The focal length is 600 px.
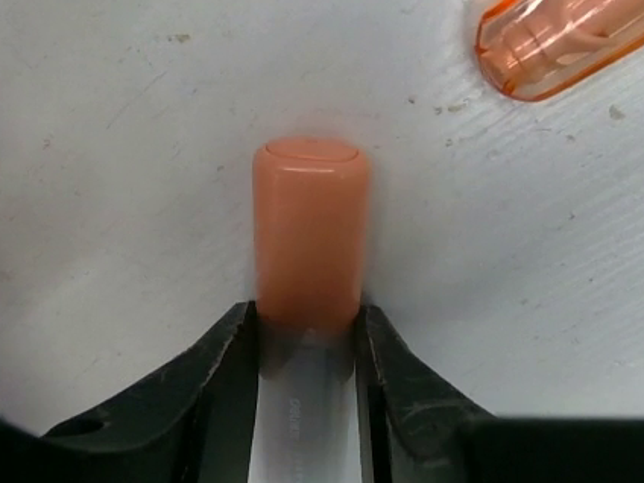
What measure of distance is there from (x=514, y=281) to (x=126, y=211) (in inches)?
3.68

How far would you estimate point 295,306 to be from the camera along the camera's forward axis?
0.438ft

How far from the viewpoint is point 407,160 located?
0.13 metres

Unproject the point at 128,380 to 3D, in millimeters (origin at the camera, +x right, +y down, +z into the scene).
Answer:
(-55, 39, 168)

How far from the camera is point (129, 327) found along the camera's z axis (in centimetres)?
15.9

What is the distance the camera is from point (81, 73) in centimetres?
12.8

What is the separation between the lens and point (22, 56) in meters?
0.13

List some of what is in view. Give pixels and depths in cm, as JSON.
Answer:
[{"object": "orange highlighter", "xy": [306, 231], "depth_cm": 12.3}]

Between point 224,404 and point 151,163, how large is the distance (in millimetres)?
63

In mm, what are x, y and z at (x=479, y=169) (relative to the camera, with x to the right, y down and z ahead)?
(34, -16, 129)

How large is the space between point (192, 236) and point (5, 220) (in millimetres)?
47

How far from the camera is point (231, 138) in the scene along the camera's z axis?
0.13 metres

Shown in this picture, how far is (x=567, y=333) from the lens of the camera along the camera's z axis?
14.6cm

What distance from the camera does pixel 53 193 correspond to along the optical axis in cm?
14.2

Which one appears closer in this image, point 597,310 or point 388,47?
point 388,47

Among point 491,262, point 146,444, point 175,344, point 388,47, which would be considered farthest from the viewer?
point 175,344

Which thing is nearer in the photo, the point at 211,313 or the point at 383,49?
the point at 383,49

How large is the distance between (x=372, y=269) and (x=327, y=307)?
0.65 inches
